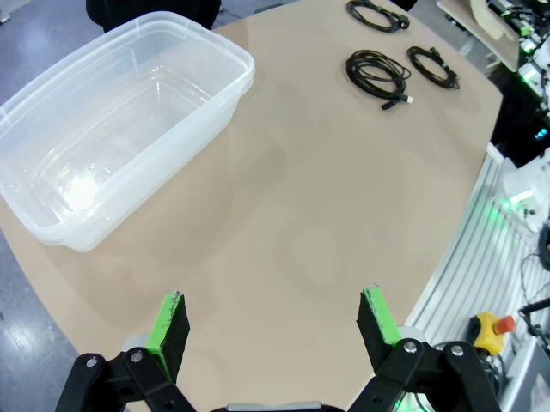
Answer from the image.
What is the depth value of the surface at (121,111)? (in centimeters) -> ~41.4 centimeters
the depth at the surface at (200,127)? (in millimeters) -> ~345 millimeters
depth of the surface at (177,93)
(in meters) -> ~0.450 meters
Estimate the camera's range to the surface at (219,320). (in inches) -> ~13.4 inches
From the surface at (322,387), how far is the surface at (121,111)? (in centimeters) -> ~47.2 centimeters
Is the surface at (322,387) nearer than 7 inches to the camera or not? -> no
